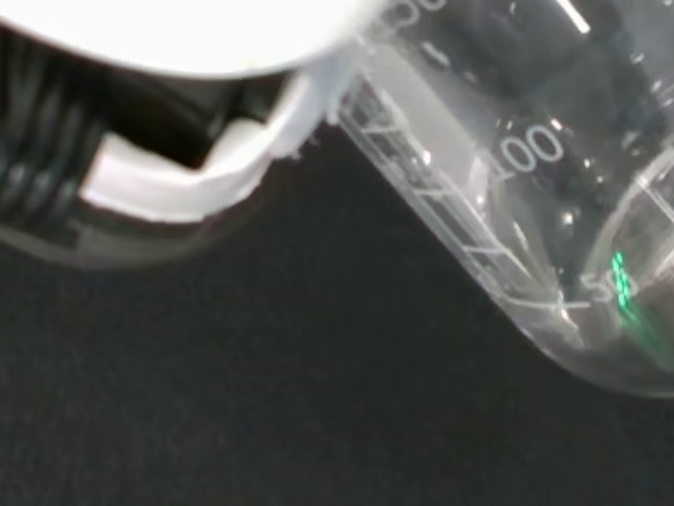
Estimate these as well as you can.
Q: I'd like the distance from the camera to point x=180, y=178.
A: 14.0 centimetres
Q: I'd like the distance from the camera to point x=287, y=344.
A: 25.2 centimetres
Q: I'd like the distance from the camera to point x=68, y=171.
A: 13.9 centimetres
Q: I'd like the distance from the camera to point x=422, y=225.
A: 25.6 centimetres
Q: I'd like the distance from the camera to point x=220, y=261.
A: 25.1 centimetres
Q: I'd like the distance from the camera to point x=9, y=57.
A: 13.7 centimetres
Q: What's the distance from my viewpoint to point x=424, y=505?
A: 25.4 centimetres
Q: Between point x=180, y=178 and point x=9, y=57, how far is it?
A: 2.7 centimetres
